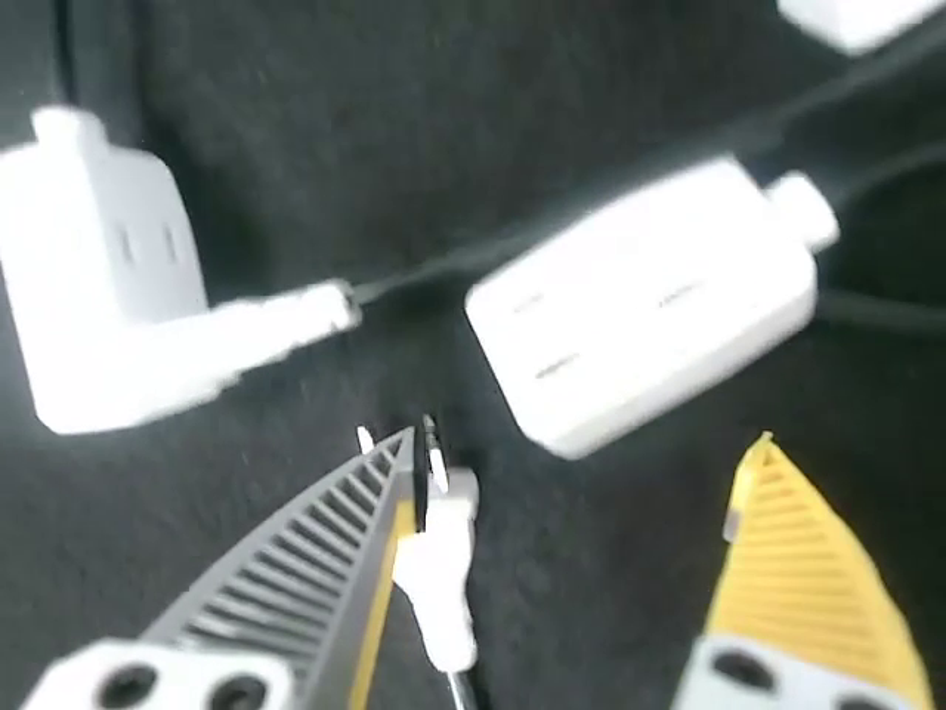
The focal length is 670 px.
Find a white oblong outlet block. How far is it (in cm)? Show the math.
Pixel: (651, 318)
Edges: (498, 384), (812, 209)
Span in the image = sqrt((812 - 498)^2 + (384 - 209)^2) = 359 px
Physical span: about 5.5 cm
Depth = focal length * physical span / span in the image = 670 * 5.5 / 359 = 10.3 cm
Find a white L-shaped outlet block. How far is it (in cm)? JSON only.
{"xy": [104, 281], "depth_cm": 11.3}
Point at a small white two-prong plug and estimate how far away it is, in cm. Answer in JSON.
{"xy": [441, 570], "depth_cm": 13.2}
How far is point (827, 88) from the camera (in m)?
0.115
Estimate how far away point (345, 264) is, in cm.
13.4
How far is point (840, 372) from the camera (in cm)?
12.1
